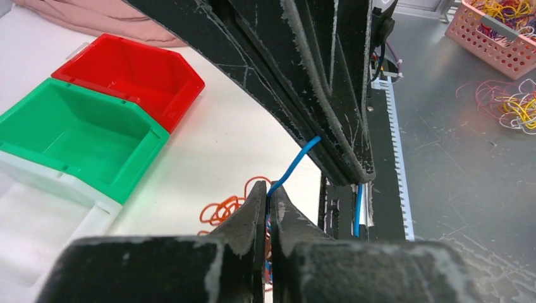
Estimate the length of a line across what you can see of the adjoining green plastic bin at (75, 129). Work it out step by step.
Actual span ≈ 18.3 cm
Opposite edges: (17, 104), (150, 163)
Span in pixels = sqrt((150 - 17)^2 + (163 - 104)^2) = 145 px
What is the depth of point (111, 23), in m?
0.566
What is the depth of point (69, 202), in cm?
36.4
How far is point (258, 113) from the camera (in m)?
0.483
